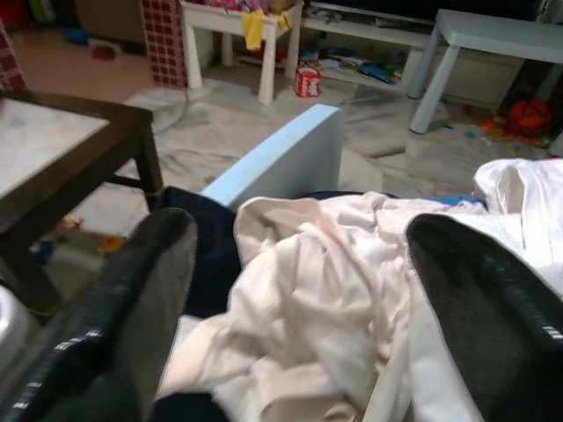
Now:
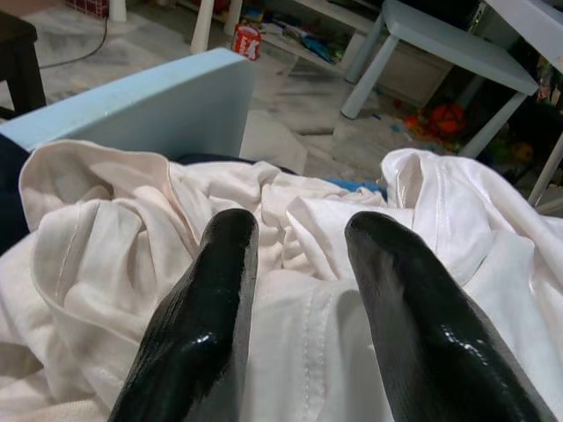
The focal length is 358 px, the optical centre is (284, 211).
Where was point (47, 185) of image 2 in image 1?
[247, 230]
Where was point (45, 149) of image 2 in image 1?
[246, 207]
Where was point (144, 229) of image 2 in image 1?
[325, 250]
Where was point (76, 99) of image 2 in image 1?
[235, 167]
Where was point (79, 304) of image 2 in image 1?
[303, 302]
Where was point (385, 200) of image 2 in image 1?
[486, 208]
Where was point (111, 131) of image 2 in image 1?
[261, 186]
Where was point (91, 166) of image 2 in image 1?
[266, 213]
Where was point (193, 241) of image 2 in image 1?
[349, 258]
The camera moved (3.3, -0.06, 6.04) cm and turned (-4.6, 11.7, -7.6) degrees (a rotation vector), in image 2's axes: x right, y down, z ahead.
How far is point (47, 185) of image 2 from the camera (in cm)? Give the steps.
Same point in image 1: (247, 230)
Lens distortion: small
Without the rotation = (247, 230) rotated by (4.6, -11.7, 7.6) degrees = (170, 191)
Shift in x = 170 - 47 = 123 px
Pixels from centre = 170 - 284 = -114 px
Depth = (focal length × move right - pixels from centre × move ahead) / shift = (358 × 3.3 - (-114) × 6.04) / 123 = (1181.4 - (-688.56)) / 123 = 1869.96 / 123 = 15.2 cm
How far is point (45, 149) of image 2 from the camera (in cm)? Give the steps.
Same point in image 1: (246, 207)
Lens distortion: small
Without the rotation = (246, 207) rotated by (4.6, -11.7, 7.6) degrees = (172, 167)
Shift in x = 172 - 45 = 127 px
Pixels from centre = 172 - 284 = -112 px
Depth = (focal length × move right - pixels from centre × move ahead) / shift = (358 × 3.3 - (-112) × 6.04) / 127 = (1181.4 - (-676.48)) / 127 = 1857.88 / 127 = 14.6 cm
